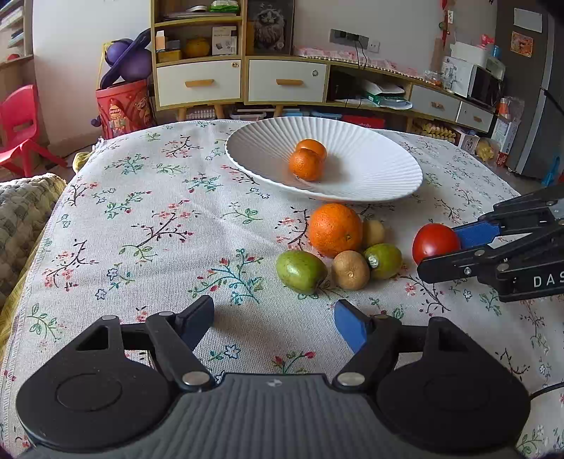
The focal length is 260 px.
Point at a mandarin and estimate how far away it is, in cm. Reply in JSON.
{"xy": [335, 227], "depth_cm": 18.1}
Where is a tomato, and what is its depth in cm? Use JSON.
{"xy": [433, 239], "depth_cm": 15.4}
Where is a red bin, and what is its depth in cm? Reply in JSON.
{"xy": [124, 109], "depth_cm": 89.2}
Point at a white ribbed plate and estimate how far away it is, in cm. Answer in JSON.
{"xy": [367, 168], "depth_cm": 28.5}
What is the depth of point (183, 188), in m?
0.25
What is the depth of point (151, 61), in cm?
82.5
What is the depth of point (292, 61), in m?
0.95
